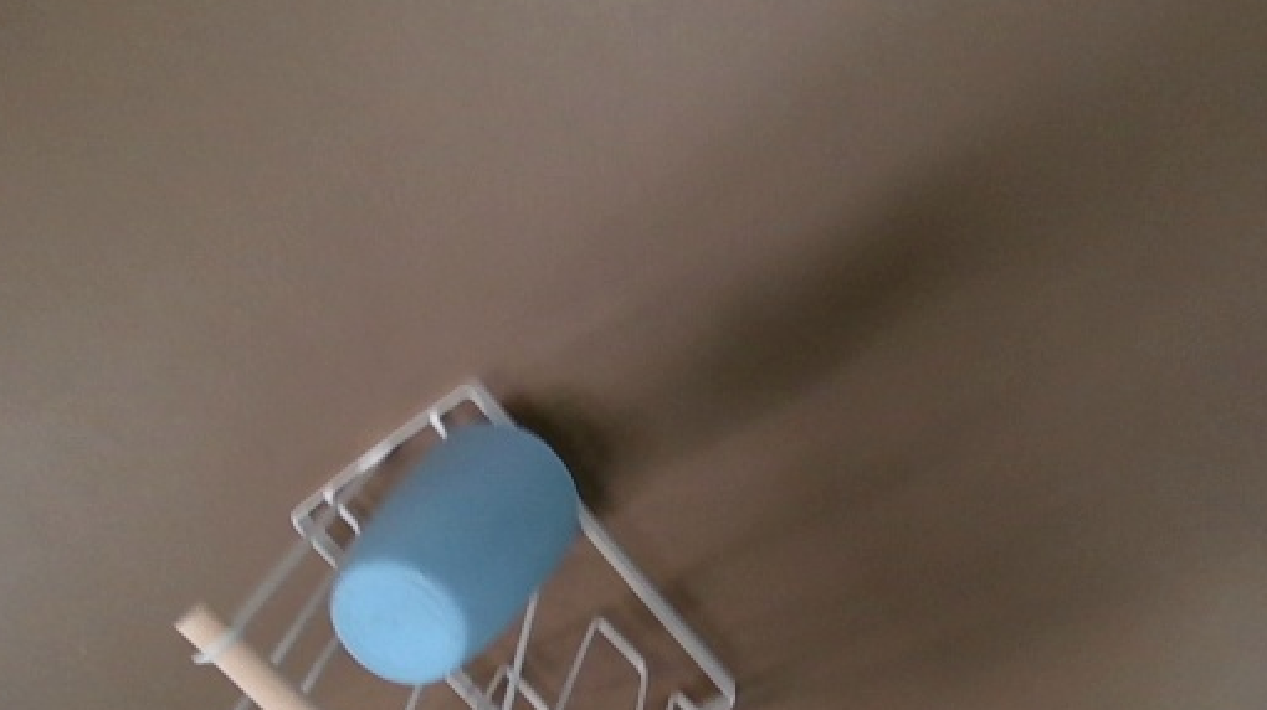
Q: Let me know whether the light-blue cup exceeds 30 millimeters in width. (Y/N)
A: Y
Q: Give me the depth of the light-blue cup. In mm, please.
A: 343 millimeters
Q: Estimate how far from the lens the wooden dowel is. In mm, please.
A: 338 millimeters
